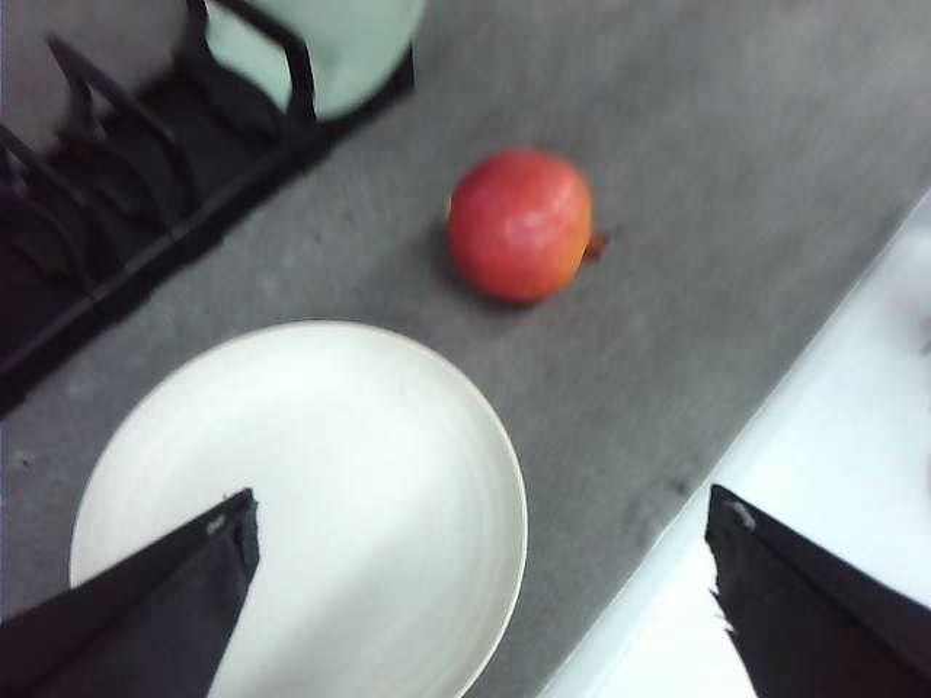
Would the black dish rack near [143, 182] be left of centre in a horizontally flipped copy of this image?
No.
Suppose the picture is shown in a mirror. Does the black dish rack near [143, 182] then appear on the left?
No.
